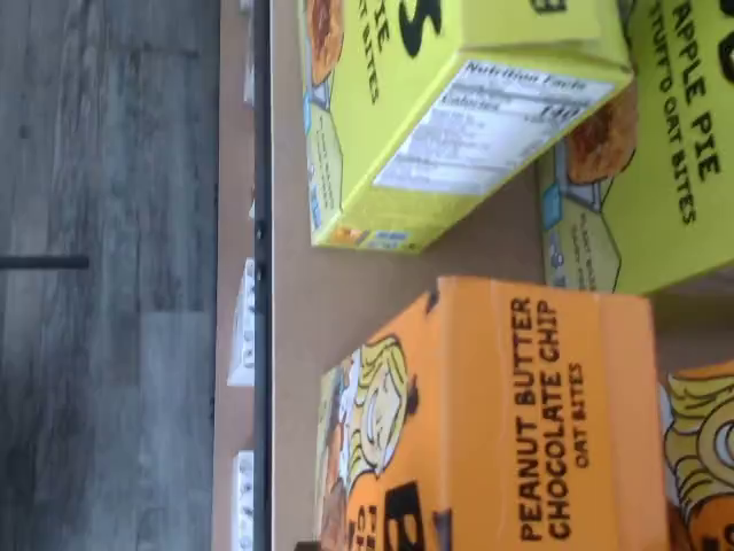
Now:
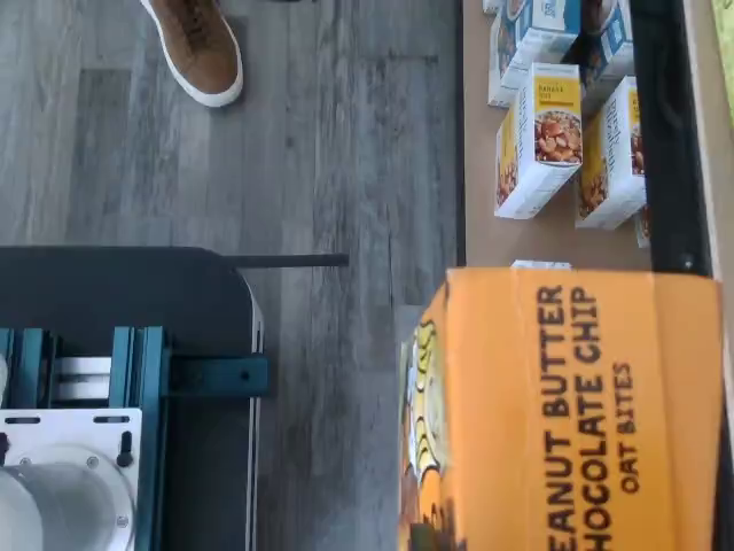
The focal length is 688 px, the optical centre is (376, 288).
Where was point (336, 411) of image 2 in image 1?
[67, 429]
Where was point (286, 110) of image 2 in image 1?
[22, 97]
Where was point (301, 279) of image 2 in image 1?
[30, 283]
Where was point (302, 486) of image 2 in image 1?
[23, 515]
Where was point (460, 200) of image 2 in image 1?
[216, 201]
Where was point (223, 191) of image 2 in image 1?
out of view
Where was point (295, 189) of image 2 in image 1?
[28, 184]
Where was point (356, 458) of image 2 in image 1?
[88, 480]
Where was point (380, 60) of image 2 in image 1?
[134, 51]
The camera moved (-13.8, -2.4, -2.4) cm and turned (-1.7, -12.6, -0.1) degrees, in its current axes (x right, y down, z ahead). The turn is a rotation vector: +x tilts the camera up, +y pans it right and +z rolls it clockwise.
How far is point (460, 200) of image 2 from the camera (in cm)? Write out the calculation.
Same point in image 1: (216, 201)
Lens distortion: small
With the camera's turn undone = (216, 201) rotated by (1.7, 12.6, 0.1) degrees = (370, 182)
Parallax in x = 370 - 460 = -90 px
Pixels from centre = 370 - 376 = -6 px
Depth = (focal length * move right - pixels from centre * move ahead) / parallax = (688 * (-13.8) - (-6) * (-2.4)) / (-90) = (-9494.4 - 14.4) / (-90) = -9508.8 / (-90) = 105.7 cm
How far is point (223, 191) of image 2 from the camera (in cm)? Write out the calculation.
Same point in image 1: out of view, so can't triangulate
Estimated depth ≈ 108.8 cm
